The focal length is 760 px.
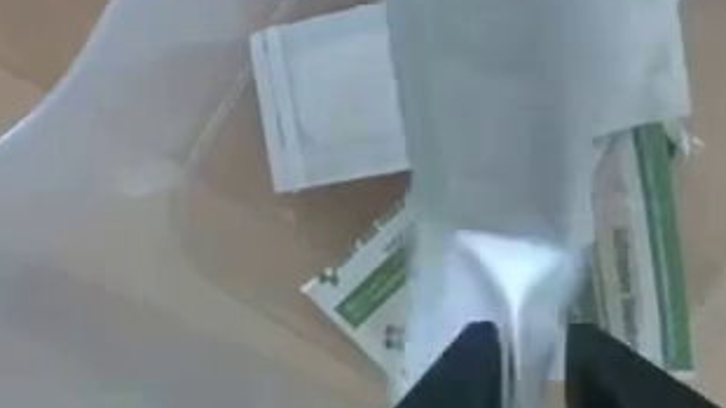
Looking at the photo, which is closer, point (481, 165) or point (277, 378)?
point (481, 165)

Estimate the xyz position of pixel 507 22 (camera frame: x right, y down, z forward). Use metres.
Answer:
(0.027, -0.034, 0.140)

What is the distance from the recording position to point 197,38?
17.6 cm

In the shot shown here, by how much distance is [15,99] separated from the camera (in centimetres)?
18.4

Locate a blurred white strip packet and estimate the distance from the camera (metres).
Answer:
(481, 78), 0.142 metres

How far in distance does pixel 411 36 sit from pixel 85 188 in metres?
0.09

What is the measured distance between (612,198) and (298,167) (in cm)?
6.8

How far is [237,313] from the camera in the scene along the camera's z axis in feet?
0.61

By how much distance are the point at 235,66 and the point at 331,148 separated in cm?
2.9

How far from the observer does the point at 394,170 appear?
164mm

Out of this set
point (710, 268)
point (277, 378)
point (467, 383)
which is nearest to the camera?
point (467, 383)

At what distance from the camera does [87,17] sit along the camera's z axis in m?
0.18

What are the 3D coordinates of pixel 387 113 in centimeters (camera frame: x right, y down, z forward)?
(0.6, -1.9, 16.0)

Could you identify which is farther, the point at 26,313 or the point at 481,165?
the point at 26,313

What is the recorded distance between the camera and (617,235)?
15.2 centimetres

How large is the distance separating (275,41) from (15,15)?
5.9cm

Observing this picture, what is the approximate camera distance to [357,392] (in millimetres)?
183

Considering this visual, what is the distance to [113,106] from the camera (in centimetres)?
18.1
